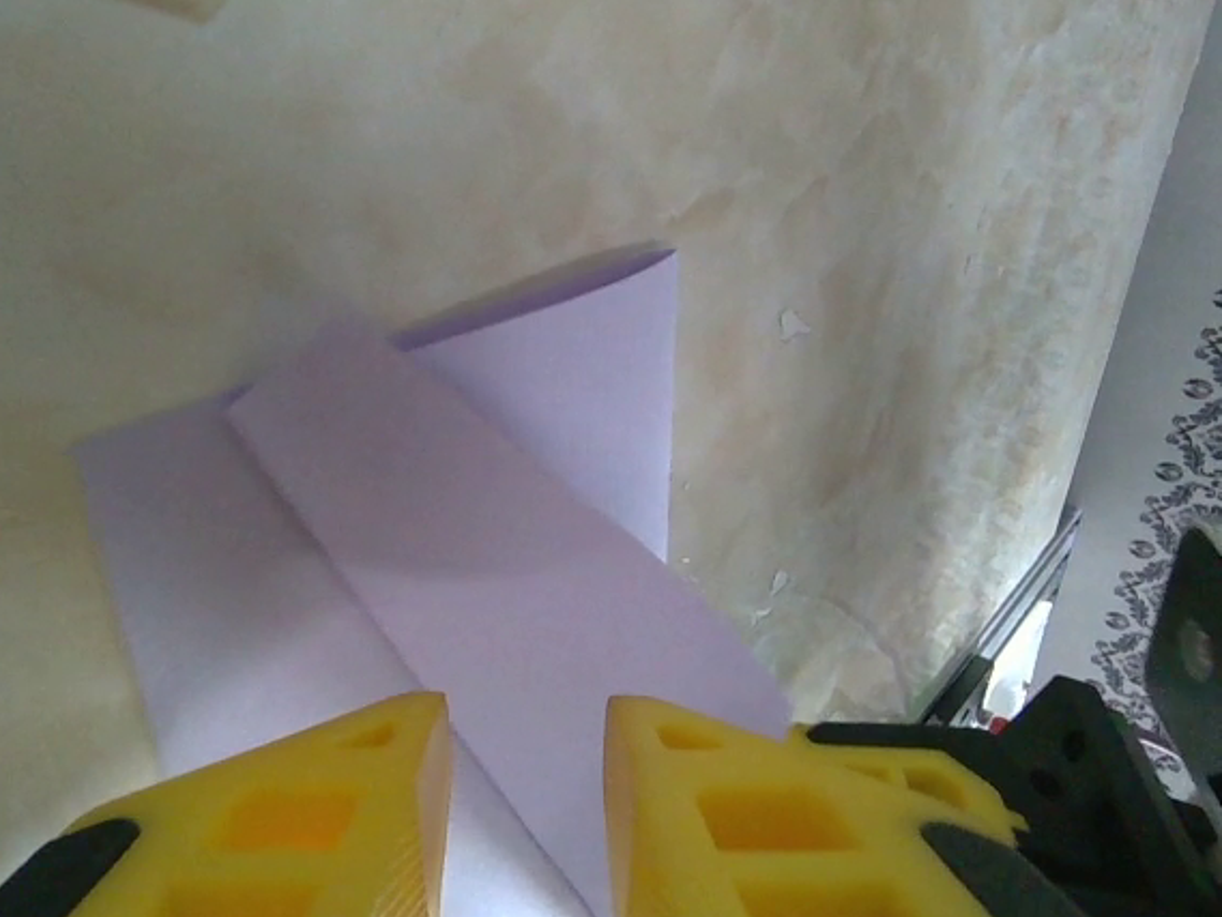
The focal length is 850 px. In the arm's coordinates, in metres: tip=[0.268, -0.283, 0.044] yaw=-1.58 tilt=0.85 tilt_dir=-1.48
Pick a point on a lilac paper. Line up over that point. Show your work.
Lilac paper: pixel (518, 602)
Spot straight below the gripper: (368, 635)
Offset right in the image ≈ 0.017 m
Offset up in the image ≈ 0.002 m
Image right, in the arm's axes = (cos(yaw), sin(yaw)) = (cos(-1.58), sin(-1.58)) = (-0.009, -1.000)
Image up, in the arm's axes = (-sin(yaw), cos(yaw)) = (1.000, -0.009)
Move = offset right · image right + offset up · image up = 0.017 · (-0.009, -1.000) + 0.002 · (1.000, -0.009) = (0.002, -0.017) m
Goal = tip + move = (0.268, -0.283) + (0.002, -0.017) = (0.270, -0.300) m
Length of the move = √(0.002² + (-0.017)²) = 0.017 m
Lined up before the move (within 0.02 m)? 0.017 < 0.02, so yes
